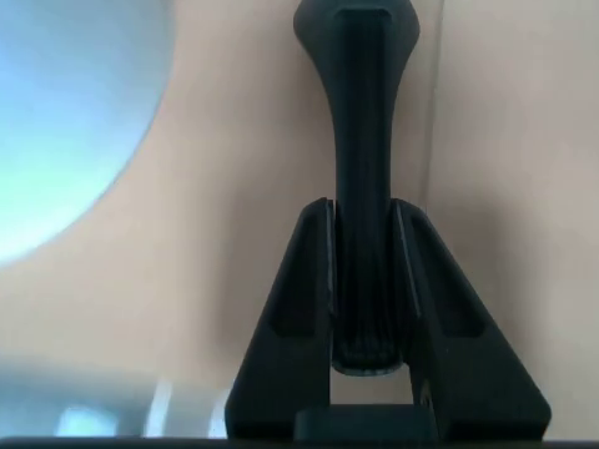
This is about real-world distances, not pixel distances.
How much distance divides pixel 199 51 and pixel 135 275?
87mm

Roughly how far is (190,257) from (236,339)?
3.2 centimetres

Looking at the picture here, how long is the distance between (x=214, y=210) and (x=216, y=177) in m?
0.012

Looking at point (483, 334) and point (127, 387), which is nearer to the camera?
point (483, 334)

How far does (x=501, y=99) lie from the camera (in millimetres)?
140

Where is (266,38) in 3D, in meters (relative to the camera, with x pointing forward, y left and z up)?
(0.158, 0.013, 0.072)

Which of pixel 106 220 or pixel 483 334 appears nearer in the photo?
pixel 483 334

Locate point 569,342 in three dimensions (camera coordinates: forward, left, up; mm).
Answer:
(119, -83, -36)

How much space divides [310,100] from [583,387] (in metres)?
0.130

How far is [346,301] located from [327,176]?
0.054 metres

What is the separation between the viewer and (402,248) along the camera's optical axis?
0.322ft

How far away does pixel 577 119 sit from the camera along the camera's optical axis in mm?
134

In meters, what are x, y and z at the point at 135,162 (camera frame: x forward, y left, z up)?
(0.153, 0.059, 0.023)

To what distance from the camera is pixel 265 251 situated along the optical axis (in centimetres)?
14.0

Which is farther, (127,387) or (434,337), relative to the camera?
(127,387)

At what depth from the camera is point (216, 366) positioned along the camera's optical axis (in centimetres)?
13.5

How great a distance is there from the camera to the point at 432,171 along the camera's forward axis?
0.137 meters

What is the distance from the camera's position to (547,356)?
0.120 metres

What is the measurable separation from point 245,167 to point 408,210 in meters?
0.065

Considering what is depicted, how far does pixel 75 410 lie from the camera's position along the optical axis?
0.143 m

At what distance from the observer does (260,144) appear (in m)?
0.149

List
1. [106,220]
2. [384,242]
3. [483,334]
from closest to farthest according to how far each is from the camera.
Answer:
[483,334], [384,242], [106,220]

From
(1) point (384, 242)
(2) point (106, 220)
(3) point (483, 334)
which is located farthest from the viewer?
(2) point (106, 220)
